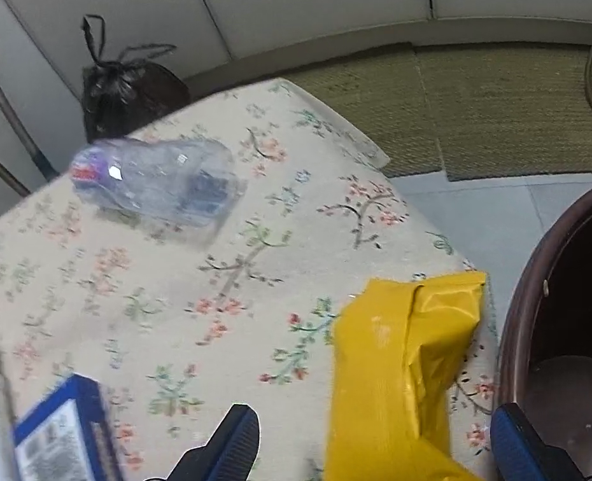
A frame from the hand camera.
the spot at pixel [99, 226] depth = 11.9in
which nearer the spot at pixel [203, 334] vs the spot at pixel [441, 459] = the spot at pixel [441, 459]
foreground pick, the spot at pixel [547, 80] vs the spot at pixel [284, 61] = the spot at pixel [547, 80]
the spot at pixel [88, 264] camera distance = 11.2in
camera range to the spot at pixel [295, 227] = 9.0in
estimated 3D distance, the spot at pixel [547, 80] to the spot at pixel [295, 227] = 25.5in
